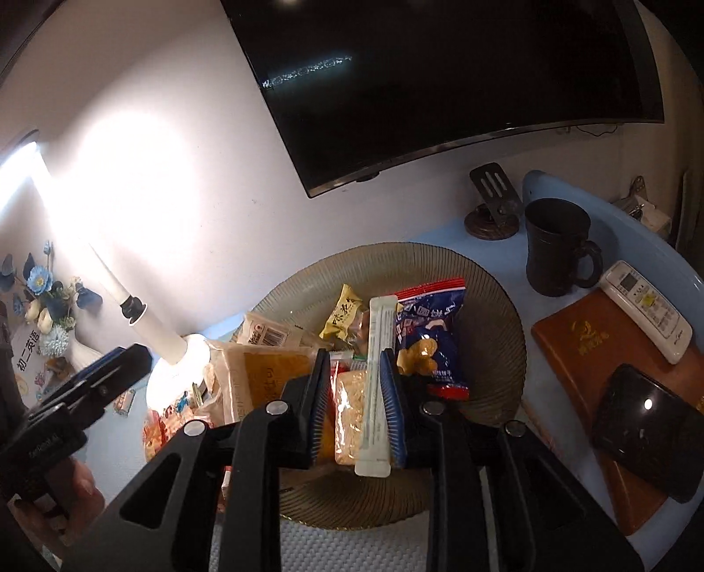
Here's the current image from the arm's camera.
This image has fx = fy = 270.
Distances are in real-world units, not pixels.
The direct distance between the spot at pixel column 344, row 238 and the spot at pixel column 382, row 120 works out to 20.3 centimetres.
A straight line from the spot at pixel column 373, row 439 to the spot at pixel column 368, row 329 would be 11.0 centimetres long.
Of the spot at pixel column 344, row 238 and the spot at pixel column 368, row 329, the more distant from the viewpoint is the spot at pixel column 344, row 238.
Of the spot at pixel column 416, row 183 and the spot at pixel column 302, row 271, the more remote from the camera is the spot at pixel column 416, row 183.
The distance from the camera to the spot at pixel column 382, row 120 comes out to 21.4 centimetres.
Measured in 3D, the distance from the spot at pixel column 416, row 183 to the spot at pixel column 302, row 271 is 21.2 centimetres.
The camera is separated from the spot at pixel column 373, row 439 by 16.1 centimetres.
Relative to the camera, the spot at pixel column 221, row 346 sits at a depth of 20.1 centimetres.
